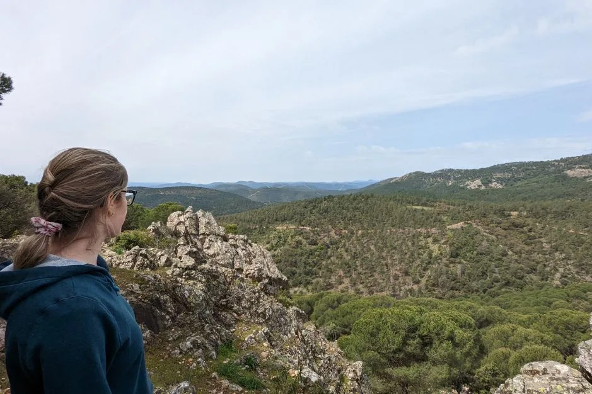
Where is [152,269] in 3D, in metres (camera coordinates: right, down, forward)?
(-4.86, 2.45, 9.66)

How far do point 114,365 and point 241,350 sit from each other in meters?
7.48

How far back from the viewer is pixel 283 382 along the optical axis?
6.98 meters

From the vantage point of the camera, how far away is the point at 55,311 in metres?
1.17

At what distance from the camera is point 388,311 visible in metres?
18.6

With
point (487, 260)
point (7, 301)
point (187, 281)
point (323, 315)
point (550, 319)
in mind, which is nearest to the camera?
point (7, 301)

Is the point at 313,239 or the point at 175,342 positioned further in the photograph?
the point at 313,239

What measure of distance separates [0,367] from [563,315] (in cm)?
3417

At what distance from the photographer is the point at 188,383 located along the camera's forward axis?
5816 mm

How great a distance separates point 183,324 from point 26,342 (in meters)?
7.56

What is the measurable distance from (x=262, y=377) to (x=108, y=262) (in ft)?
21.3

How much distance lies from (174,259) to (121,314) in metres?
9.83

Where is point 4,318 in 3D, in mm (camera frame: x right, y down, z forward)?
(-1337, 560, 1306)

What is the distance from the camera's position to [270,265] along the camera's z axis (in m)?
14.2

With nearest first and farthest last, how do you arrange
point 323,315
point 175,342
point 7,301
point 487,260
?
point 7,301 < point 175,342 < point 323,315 < point 487,260

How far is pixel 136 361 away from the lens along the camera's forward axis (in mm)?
1638

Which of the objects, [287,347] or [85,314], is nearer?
[85,314]

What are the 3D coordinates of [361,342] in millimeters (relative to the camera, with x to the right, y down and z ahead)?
(4077, 9076, 17688)

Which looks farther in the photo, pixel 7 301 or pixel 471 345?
pixel 471 345

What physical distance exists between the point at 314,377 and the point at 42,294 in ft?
25.9

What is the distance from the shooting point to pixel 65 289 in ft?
4.07

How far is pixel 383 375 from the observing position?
17344 millimetres

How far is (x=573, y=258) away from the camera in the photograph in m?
58.5
